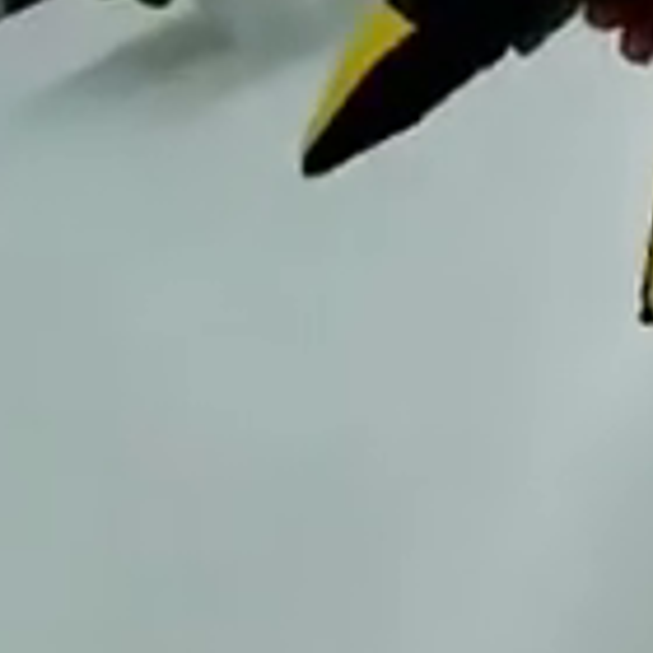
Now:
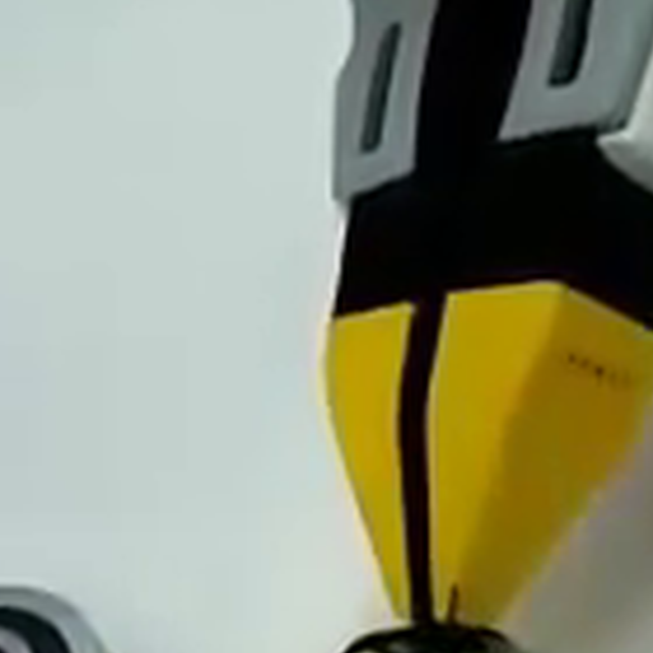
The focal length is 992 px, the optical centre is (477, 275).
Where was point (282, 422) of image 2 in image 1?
[516, 611]
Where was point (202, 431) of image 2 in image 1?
[466, 614]
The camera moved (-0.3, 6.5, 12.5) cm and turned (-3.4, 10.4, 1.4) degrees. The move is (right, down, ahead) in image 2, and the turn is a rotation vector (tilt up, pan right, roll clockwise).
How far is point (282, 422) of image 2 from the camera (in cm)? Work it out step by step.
Match in image 1: (516, 611)
Lens distortion: too large to triangulate
Depth ≈ 20.6 cm
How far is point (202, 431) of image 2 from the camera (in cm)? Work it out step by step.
Match in image 1: (466, 614)
Lens distortion: too large to triangulate
Depth ≈ 20.4 cm
